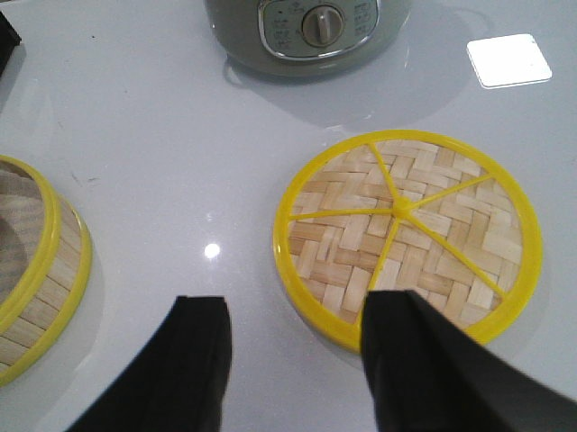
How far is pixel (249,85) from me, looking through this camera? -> 53.6 cm.
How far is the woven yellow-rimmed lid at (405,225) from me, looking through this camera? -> 36.0 cm.
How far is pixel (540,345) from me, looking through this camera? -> 33.6 cm.
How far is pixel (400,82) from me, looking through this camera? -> 50.6 cm.
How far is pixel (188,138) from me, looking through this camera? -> 50.0 cm.
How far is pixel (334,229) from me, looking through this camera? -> 37.5 cm.
